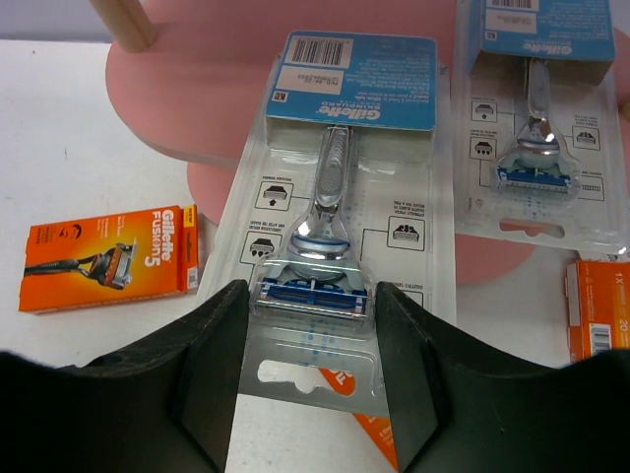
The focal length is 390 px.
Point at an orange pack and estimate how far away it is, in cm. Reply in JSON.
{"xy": [134, 255], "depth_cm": 41.9}
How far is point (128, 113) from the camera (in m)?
0.273
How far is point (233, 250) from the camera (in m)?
0.165
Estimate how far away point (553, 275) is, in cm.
40.3
